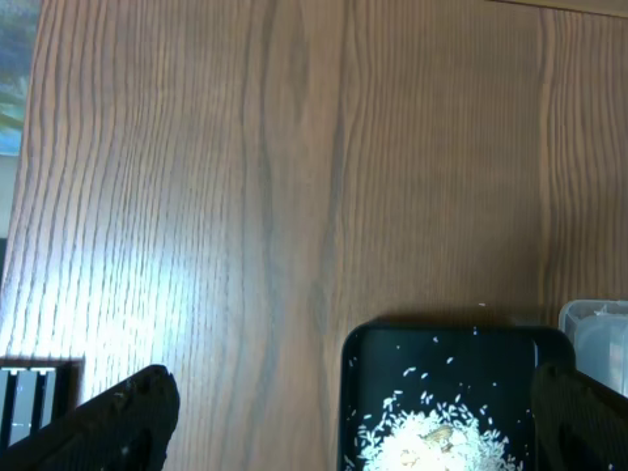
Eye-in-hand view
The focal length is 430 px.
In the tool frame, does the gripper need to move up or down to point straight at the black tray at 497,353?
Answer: down
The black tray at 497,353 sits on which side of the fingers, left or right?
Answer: right
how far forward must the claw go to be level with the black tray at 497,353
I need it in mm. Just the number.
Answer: 218
